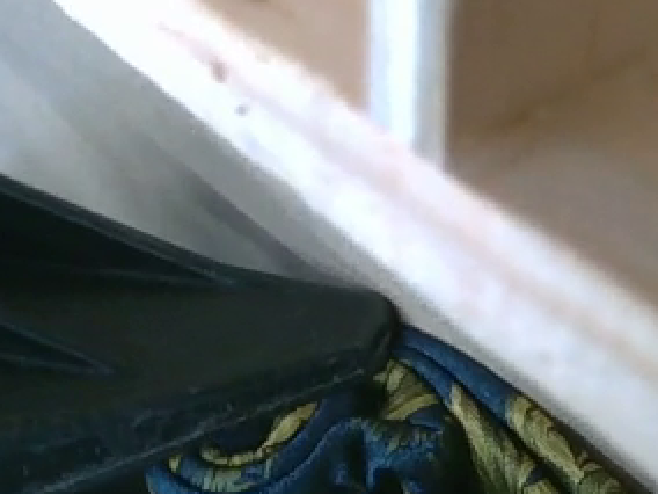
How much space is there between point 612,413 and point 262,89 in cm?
1.8

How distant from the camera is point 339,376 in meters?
0.134

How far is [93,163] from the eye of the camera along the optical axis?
23.2 centimetres

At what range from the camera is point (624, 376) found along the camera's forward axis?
2.9cm

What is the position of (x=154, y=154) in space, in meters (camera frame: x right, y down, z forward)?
(-0.033, -0.018, 0.198)

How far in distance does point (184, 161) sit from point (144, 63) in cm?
14.3

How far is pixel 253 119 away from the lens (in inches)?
1.58

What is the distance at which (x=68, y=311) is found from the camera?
15.0cm

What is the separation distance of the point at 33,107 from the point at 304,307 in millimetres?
132

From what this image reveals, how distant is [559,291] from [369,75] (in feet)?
0.035

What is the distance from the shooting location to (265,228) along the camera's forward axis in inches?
6.81

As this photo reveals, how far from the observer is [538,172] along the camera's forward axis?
0.102 ft

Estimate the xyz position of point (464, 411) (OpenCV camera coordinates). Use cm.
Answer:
(1.8, 2.1, 12.8)

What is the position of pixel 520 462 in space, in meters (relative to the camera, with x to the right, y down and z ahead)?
(0.023, 0.026, 0.120)

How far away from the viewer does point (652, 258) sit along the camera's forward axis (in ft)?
0.093

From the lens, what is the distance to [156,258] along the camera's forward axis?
0.501ft

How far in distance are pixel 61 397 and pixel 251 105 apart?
0.333ft
